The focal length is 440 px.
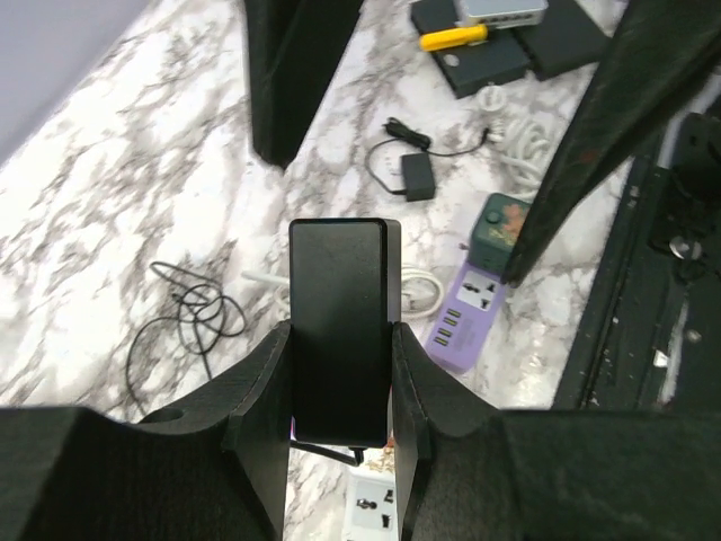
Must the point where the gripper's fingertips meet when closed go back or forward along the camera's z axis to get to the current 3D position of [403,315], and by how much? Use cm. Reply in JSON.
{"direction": "forward", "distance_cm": 30.3}

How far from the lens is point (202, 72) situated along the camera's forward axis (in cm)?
60.4

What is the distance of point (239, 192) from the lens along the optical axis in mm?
530

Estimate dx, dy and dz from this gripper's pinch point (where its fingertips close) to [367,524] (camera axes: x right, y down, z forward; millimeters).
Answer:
(10, 191, 222)

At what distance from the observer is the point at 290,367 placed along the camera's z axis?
125 mm

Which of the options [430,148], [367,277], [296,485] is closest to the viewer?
[367,277]

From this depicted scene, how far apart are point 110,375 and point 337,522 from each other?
0.897ft

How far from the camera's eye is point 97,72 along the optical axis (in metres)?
0.61

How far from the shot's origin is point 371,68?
0.59 metres

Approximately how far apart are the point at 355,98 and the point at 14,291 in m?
0.47

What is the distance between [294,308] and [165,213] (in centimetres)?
45.3

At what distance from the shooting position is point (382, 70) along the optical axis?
1.940 feet

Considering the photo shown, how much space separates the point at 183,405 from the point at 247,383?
1.4 centimetres

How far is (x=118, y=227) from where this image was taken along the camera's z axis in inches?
20.46

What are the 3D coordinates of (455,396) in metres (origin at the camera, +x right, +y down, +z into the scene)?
(0.018, 0.023, 0.085)

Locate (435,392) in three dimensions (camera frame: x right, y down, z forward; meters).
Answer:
(0.014, 0.023, 0.087)

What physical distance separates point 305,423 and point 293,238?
0.06m

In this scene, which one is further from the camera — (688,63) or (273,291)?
(273,291)

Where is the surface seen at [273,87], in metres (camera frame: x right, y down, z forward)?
(-0.025, -0.053, 0.123)

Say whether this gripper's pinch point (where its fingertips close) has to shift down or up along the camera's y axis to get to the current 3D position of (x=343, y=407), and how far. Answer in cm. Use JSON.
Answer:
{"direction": "down", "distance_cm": 2.1}

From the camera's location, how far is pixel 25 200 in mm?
540

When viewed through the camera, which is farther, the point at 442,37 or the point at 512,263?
the point at 442,37

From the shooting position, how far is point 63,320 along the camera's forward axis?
479mm

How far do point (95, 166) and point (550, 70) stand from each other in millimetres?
591

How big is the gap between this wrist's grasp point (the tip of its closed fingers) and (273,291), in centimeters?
34.6

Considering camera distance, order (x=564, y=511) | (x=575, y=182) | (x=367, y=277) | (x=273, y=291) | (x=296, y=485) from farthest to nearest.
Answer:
(x=273, y=291) > (x=296, y=485) > (x=367, y=277) > (x=575, y=182) > (x=564, y=511)

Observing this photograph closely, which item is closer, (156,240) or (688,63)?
(688,63)
